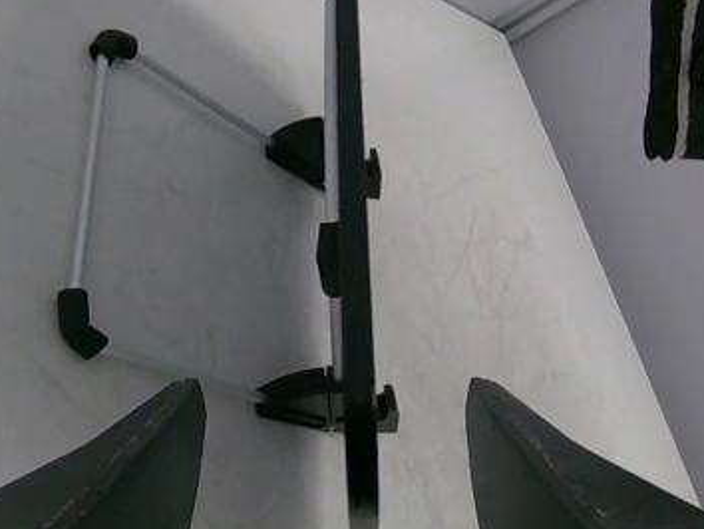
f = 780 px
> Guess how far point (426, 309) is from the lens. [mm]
494 mm.
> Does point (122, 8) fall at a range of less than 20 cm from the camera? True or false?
False.
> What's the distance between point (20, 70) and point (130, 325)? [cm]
10.8 cm.
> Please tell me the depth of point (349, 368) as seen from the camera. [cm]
13.4 cm.
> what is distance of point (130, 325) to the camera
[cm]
29.4 cm.
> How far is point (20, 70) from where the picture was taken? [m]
0.304 m.
